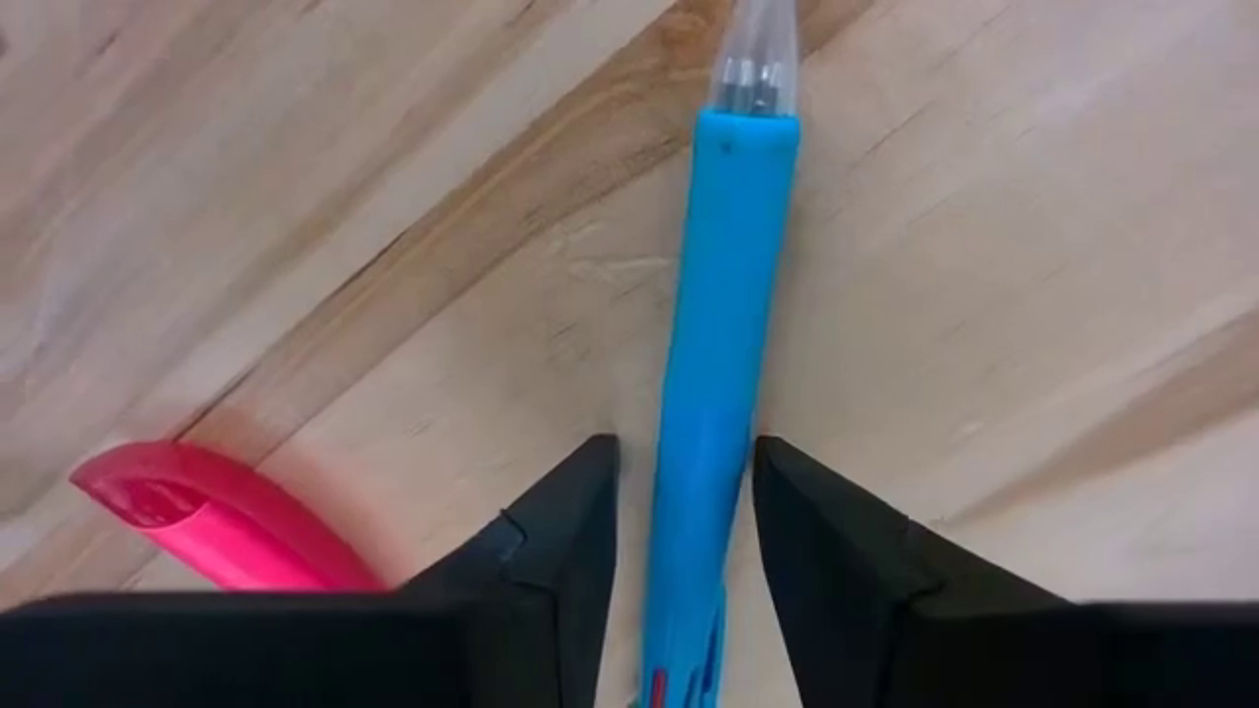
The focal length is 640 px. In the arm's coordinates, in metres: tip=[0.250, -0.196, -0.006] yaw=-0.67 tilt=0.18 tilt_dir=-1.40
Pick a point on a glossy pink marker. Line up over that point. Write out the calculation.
Glossy pink marker: pixel (217, 522)
Where the gripper would land: (692, 470)
Error right in the picture ≈ -0.075 m
Error up in the picture ≈ 0.002 m
Picture right, in the arm's axes = (cos(yaw), sin(yaw)) = (cos(-0.67), sin(-0.67)) = (0.784, -0.621)
Picture up, in the arm's axes = (-sin(yaw), cos(yaw)) = (0.621, 0.784)
Move = error right × picture right + error up × picture up = -0.075 × (0.784, -0.621) + 0.002 × (0.621, 0.784) = (-0.058, 0.048) m
Target = tip + move = (0.250, -0.196) + (-0.058, 0.048) = (0.192, -0.148) m
Length of the move = √((-0.058)² + 0.048²) = 0.075 m
Lined up before moving (within 0.02 m)? 0.075 ≥ 0.02, so no
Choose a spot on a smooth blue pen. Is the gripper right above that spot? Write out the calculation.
Smooth blue pen: pixel (719, 374)
Where the gripper would land: (692, 470)
Error right in the picture ≈ 0.000 m
Error up in the picture ≈ 0.026 m
Picture right, in the arm's axes = (cos(yaw), sin(yaw)) = (cos(-0.67), sin(-0.67)) = (0.784, -0.621)
Picture up, in the arm's axes = (-sin(yaw), cos(yaw)) = (0.621, 0.784)
Move = error right × picture right + error up × picture up = 0.000 × (0.784, -0.621) + 0.026 × (0.621, 0.784) = (0.016, 0.020) m
Target = tip + move = (0.250, -0.196) + (0.016, 0.020) = (0.266, -0.176) m
Length of the move = √(0.016² + 0.020²) = 0.026 m
Lined up (within 0.02 m)? 0.026 ≥ 0.02, so no
